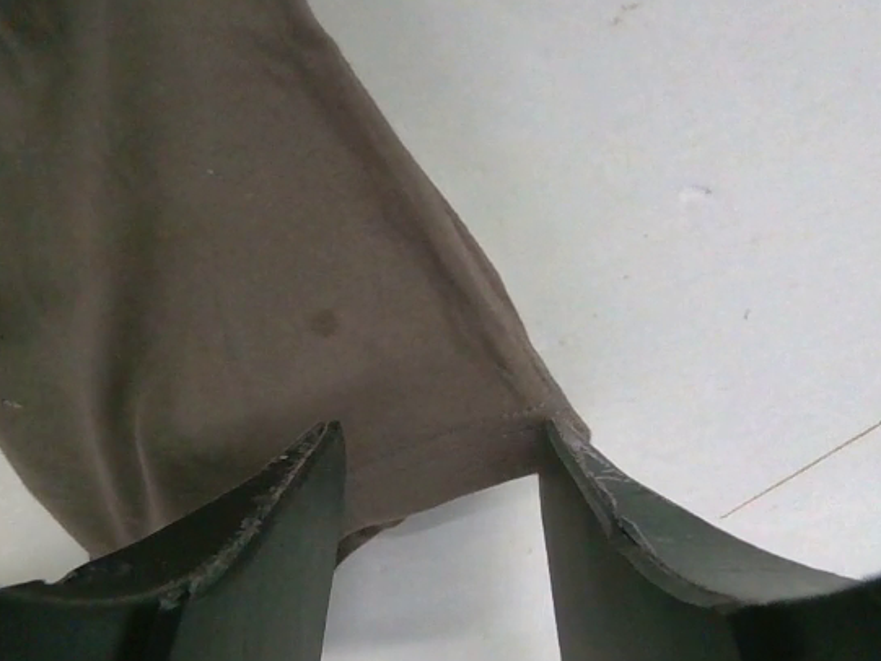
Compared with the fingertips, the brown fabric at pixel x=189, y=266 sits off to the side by 63 mm to the left.
